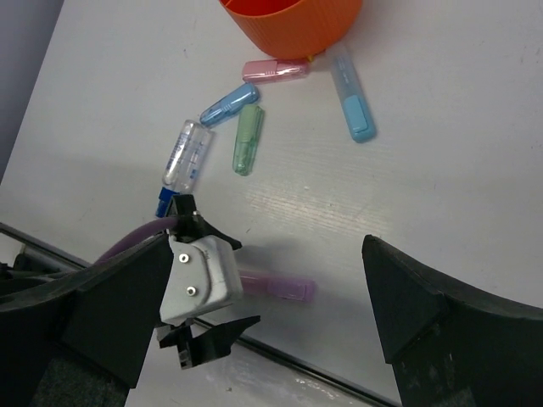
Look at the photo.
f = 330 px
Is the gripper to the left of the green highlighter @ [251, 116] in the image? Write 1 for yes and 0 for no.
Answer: 0
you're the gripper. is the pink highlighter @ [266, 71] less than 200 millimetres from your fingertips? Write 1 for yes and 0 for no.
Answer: 0
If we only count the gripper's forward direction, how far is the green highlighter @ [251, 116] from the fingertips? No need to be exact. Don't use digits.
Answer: Two hundred forty-nine millimetres.
